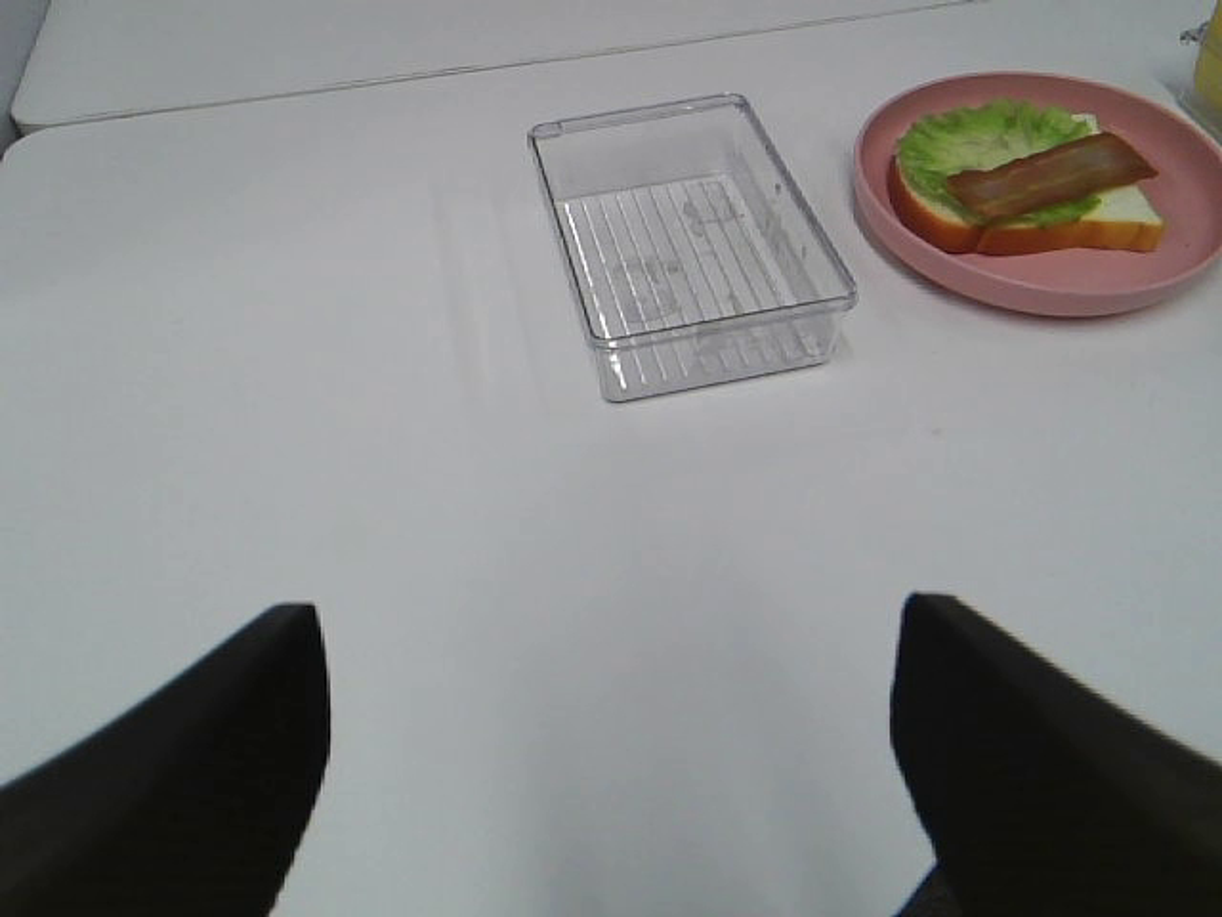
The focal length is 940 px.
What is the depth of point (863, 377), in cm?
48.4
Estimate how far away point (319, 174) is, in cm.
60.8
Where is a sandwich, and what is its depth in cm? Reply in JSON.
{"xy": [1007, 176], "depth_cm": 53.8}
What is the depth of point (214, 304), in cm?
53.0
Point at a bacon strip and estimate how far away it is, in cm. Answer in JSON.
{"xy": [1093, 163], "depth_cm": 54.1}
